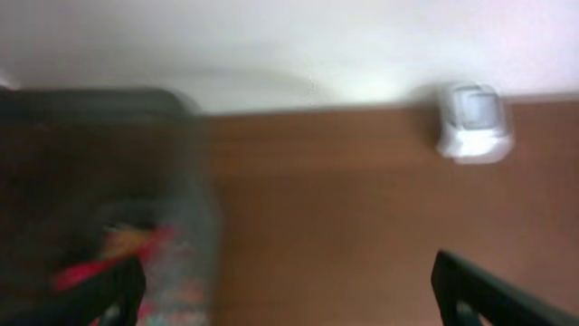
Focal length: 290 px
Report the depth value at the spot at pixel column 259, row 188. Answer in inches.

22.6 inches

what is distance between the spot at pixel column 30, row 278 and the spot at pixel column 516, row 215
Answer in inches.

32.6 inches

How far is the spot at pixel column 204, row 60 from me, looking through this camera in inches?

21.0 inches

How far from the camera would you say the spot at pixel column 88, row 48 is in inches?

19.5 inches

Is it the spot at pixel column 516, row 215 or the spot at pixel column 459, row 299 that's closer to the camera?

the spot at pixel column 459, row 299

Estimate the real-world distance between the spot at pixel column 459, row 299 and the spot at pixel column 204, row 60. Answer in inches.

21.4 inches

